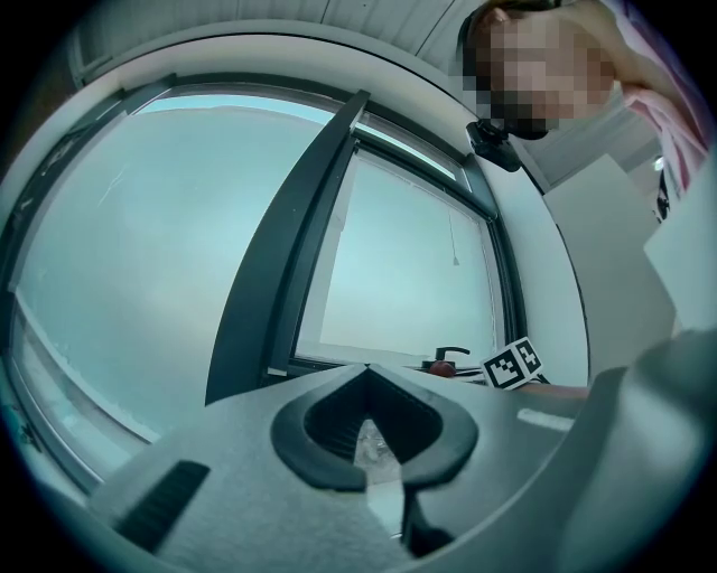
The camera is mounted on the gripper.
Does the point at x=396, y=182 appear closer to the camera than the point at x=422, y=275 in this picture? nope
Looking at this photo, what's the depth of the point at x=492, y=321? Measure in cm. ~62.7 cm
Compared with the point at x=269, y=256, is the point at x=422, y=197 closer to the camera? nope
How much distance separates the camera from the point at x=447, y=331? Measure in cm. ~50.9 cm
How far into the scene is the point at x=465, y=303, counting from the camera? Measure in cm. ~58.2 cm
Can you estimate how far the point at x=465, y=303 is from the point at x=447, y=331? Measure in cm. ~15.8 cm
